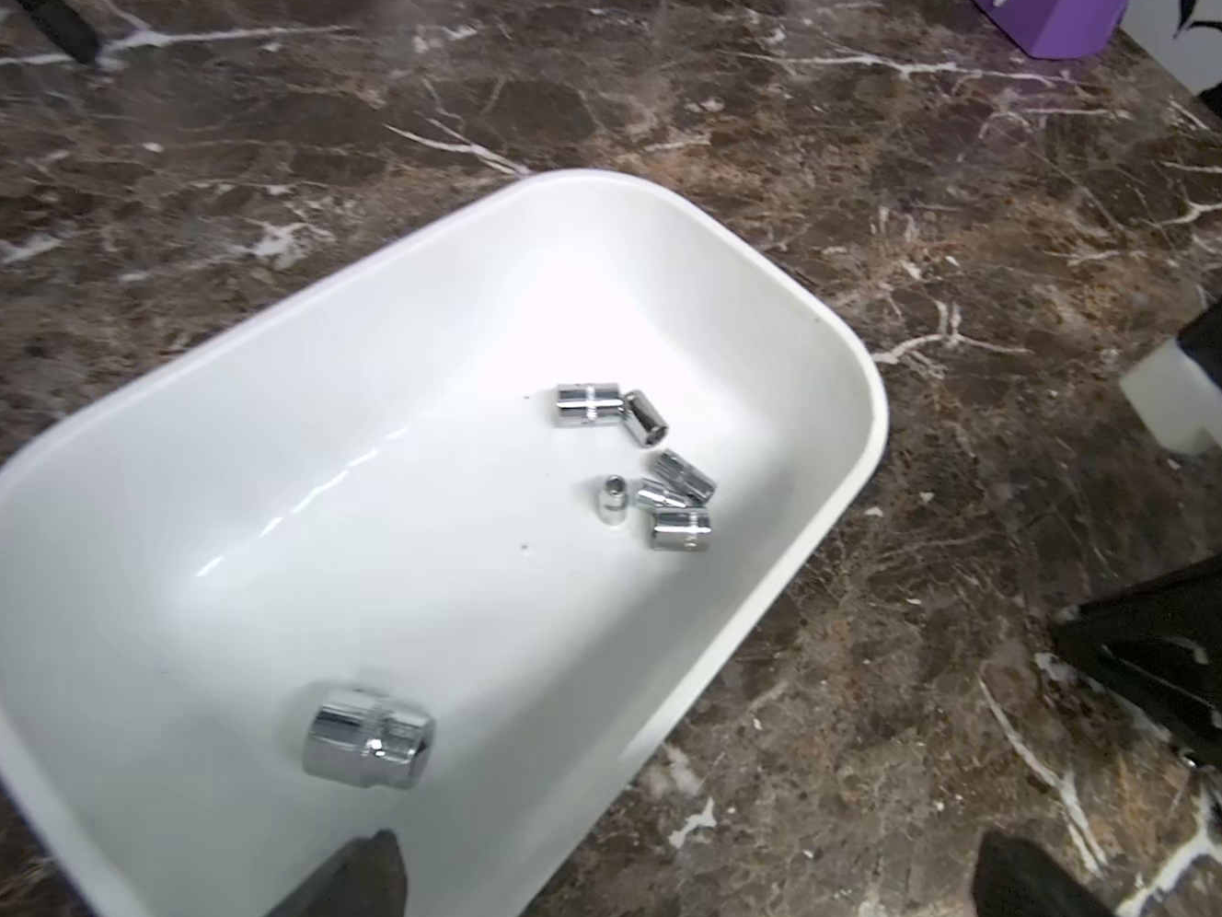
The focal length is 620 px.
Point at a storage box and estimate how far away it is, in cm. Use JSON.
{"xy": [211, 515], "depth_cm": 19.9}
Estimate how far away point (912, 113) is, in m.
0.434
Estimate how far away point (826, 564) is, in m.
0.256
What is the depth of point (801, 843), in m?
0.206
